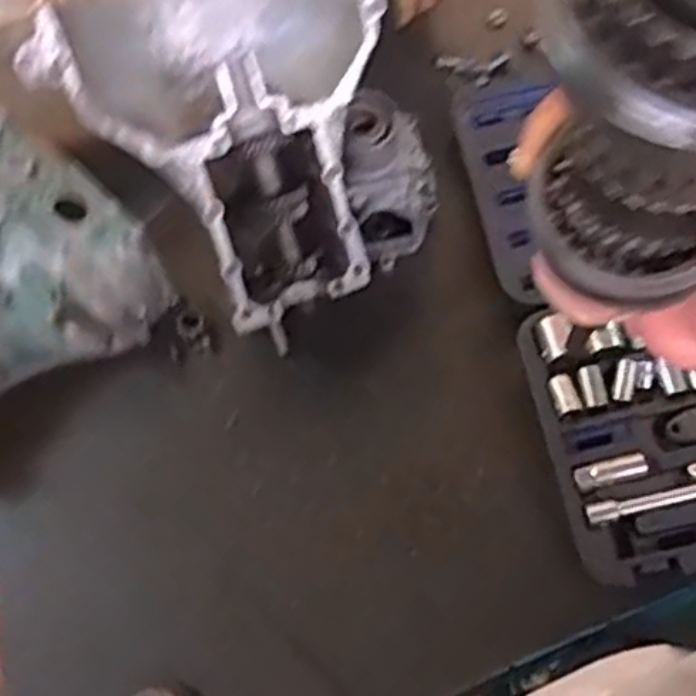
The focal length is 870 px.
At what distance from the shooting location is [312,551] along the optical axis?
2.612 feet

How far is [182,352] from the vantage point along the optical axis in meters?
0.90

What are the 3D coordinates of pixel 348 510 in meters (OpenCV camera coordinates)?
(0.000, 0.151, 0.803)

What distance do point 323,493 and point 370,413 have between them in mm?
87

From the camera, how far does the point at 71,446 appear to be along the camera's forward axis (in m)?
0.88

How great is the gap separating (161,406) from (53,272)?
16.4cm

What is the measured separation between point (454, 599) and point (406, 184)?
389 mm

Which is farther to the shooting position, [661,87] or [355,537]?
[355,537]

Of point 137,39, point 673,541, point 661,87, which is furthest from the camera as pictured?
point 137,39

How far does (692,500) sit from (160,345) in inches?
21.05

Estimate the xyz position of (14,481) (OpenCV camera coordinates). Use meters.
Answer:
(-0.318, 0.129, 0.854)

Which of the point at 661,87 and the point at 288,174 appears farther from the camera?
the point at 288,174

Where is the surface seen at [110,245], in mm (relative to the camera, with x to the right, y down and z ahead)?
(-223, -95, 852)

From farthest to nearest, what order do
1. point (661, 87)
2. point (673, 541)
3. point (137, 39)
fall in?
point (137, 39), point (673, 541), point (661, 87)

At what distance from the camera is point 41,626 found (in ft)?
2.65

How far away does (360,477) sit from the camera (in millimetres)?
805

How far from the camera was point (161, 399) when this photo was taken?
2.944 ft

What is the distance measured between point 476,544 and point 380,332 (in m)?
0.22

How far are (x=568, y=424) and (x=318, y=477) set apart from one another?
0.24 m

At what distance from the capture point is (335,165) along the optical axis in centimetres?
79.7

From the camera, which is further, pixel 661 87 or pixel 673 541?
pixel 673 541

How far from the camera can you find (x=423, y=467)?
79.7 centimetres

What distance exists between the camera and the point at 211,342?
35.41 inches
